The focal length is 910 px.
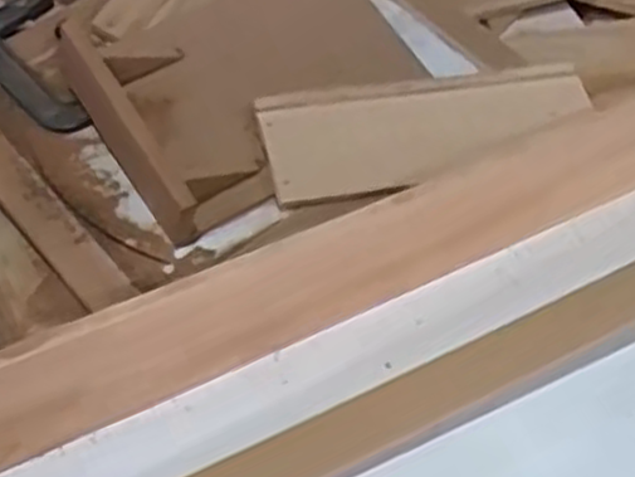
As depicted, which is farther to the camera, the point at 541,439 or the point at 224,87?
the point at 224,87

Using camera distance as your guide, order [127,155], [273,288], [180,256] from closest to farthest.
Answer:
[273,288] → [180,256] → [127,155]

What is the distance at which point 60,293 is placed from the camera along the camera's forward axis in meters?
0.837

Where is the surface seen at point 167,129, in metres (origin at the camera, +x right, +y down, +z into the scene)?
(-0.155, -0.113, 0.925)

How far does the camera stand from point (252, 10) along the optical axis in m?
1.021

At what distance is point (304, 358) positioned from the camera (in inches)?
31.75

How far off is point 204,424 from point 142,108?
1.139 ft

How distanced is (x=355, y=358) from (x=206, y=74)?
0.334 metres

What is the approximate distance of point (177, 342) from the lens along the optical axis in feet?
2.268

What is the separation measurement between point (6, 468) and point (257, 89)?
0.452 metres

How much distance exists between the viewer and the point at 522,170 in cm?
83.4

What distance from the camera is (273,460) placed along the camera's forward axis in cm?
67.4

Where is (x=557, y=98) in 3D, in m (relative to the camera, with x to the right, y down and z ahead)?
(0.236, -0.140, 0.968)

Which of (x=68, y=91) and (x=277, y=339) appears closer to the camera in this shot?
(x=277, y=339)

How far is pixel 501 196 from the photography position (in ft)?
2.783

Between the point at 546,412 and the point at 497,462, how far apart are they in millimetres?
68

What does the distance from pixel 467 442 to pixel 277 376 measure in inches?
6.46

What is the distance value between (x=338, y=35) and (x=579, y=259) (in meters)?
0.339

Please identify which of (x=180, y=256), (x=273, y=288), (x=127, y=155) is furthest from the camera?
(x=127, y=155)

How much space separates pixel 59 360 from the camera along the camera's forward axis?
627 millimetres

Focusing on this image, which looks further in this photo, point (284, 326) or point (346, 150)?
point (346, 150)

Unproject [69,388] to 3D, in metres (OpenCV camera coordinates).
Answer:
(-0.186, 0.113, 0.660)

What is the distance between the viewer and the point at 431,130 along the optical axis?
3.033ft
